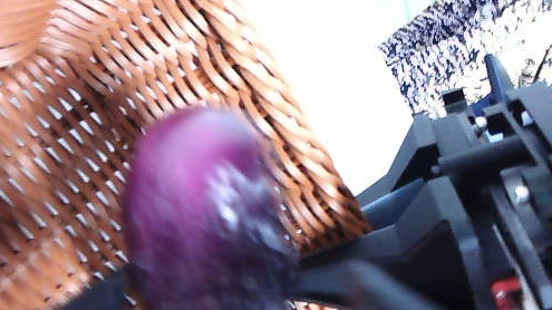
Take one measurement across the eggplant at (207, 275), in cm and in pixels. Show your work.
True size ≈ 4.1 cm
Edges: (131, 275), (288, 275)
Size in the image = 288 - 131 = 157 px
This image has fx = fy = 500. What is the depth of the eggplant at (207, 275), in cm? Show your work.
Depth = focal length · true size / size in the image = 500 · 4.1 / 157 = 13.1 cm
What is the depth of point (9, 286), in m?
0.204
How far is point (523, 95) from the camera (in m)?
0.180
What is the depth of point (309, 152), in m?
0.193
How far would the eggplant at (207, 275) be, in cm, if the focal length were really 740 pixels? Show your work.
Depth = focal length · true size / size in the image = 740 · 4.1 / 157 = 19.3 cm
